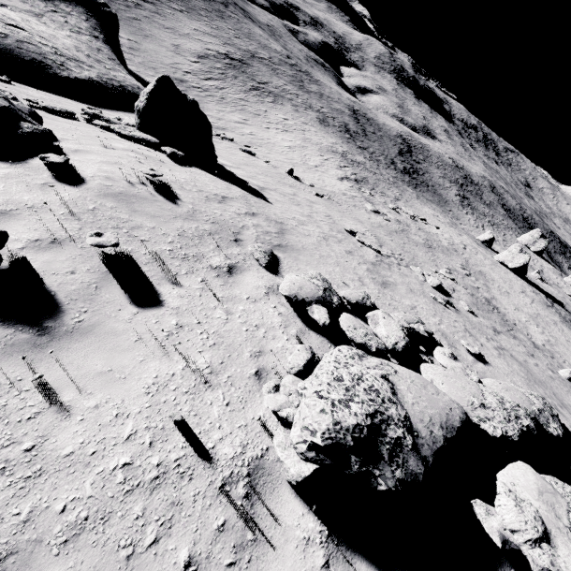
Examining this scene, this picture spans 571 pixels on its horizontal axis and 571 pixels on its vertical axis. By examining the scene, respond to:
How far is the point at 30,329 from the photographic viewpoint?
3943 millimetres

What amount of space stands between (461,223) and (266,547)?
69294 millimetres

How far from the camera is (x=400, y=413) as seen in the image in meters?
3.91

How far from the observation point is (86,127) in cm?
1131

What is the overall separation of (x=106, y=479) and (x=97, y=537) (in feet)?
1.46

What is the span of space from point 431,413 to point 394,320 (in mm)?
2433

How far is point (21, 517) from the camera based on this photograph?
2673 millimetres

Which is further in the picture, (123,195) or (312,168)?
(312,168)

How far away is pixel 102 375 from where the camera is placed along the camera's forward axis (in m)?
3.79

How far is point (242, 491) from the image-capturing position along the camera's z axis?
3.26m

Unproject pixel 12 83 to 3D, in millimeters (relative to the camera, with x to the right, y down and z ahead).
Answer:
(-13590, -10067, 14909)

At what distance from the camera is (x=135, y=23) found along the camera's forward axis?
134ft

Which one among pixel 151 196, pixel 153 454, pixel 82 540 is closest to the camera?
pixel 82 540

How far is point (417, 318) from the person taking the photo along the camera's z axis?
7.67 m

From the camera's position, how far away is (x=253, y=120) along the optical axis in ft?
116

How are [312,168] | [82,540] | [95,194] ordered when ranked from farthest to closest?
1. [312,168]
2. [95,194]
3. [82,540]

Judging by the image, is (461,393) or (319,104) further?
(319,104)

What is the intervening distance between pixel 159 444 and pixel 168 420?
279 millimetres

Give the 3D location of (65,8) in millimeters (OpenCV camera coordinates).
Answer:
(-18989, -23979, 25784)

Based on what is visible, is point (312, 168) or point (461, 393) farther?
point (312, 168)

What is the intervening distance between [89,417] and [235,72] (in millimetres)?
55602

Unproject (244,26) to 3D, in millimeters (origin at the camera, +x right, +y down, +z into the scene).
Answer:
(-8839, -56682, 64896)

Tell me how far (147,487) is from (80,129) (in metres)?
12.1
